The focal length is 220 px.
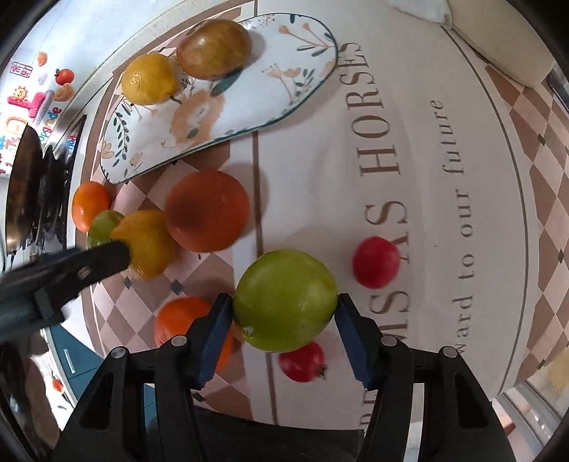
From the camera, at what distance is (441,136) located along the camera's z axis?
4.56 inches

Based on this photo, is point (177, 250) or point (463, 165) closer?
point (463, 165)

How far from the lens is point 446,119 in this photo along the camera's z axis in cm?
11.3

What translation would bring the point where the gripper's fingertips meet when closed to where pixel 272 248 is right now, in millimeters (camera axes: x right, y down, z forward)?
(-8, -32, 20)

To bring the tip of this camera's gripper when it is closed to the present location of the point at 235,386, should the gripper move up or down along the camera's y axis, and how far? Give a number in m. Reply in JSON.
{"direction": "down", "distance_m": 0.089}

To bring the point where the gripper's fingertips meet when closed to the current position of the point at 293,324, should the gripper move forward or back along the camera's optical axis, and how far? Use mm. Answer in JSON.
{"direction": "back", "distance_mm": 38}

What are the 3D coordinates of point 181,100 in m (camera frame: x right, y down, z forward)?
(-0.102, -0.142, 0.170)

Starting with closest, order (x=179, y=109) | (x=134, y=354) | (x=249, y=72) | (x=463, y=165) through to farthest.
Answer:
1. (x=134, y=354)
2. (x=463, y=165)
3. (x=249, y=72)
4. (x=179, y=109)

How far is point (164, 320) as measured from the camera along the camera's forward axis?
0.129 meters

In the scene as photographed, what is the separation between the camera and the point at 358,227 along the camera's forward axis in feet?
0.441

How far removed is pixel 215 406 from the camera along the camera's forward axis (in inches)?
6.48

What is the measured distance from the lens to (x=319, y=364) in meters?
0.121

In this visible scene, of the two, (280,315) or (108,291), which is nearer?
(280,315)

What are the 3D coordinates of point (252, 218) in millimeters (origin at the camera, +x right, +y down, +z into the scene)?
(-21, -16, 154)

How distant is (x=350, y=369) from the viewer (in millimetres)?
133

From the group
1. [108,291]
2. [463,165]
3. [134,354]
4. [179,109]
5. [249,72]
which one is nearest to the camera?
[134,354]

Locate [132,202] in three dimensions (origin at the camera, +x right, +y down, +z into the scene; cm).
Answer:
(-16.3, -4.2, 19.4)

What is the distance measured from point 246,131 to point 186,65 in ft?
0.312

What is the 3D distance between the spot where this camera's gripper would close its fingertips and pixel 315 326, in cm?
3.7

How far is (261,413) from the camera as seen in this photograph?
0.152 metres

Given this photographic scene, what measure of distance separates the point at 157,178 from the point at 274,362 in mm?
194

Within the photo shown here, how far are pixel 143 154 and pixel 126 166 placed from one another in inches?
1.02

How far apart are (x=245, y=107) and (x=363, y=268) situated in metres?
0.144

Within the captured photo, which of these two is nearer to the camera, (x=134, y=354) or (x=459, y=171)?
(x=134, y=354)

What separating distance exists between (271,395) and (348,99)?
0.241m

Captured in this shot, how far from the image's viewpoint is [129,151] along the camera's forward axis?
18.8 centimetres
